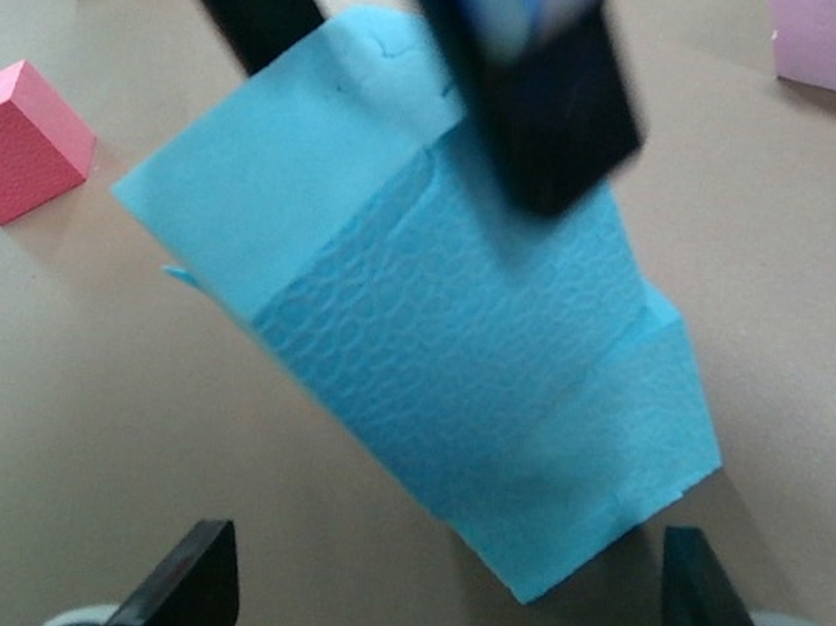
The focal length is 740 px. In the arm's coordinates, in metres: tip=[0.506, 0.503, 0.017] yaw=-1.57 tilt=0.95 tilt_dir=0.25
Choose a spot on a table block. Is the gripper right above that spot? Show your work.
Table block: pixel (493, 346)
Spot straight below the gripper: (456, 541)
Gap right in the image ≈ 0.028 m
Gap up in the image ≈ 0.009 m
Image right, in the arm's axes = (cos(yaw), sin(yaw)) = (cos(-1.57), sin(-1.57)) = (0.001, -1.000)
Image up, in the arm's axes = (-sin(yaw), cos(yaw)) = (1.000, 0.001)
Move = gap right × image right + gap up × image up = 0.028 × (0.001, -1.000) + 0.009 × (1.000, 0.001) = (0.009, -0.028) m
Target = tip + move = (0.506, 0.503) + (0.009, -0.028) = (0.515, 0.475) m
Length of the move = √(0.009² + (-0.028)²) = 0.029 m
Lined up (within 0.02 m)? 0.029 ≥ 0.02, so no
